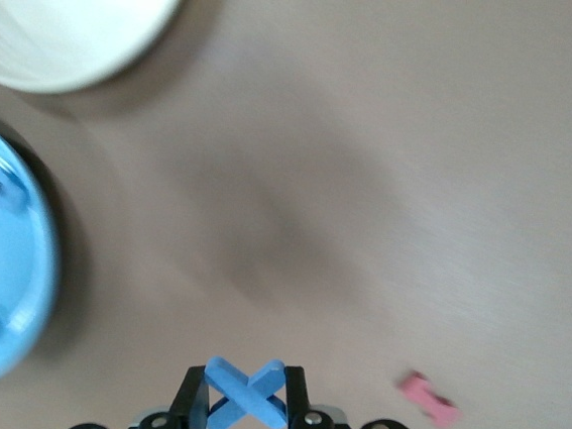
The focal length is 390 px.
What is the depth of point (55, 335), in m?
0.284
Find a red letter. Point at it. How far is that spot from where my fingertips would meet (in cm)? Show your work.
Where the fingertips would meet: pixel (245, 386), depth ≈ 16.4 cm
Red letter: pixel (427, 398), depth ≈ 23.4 cm
Ahead = object depth - fingertip depth = 23.4 - 16.4 = 7.0 cm
Right of the fingertips ≈ 10.5 cm
Down from the fingertips ≈ 3.3 cm
Total distance = √(ahead² + right² + down²) = √(7.0² + 10.5² + 3.3²) = 13.0 cm
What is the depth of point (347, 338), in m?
0.241
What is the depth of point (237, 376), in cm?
15.0
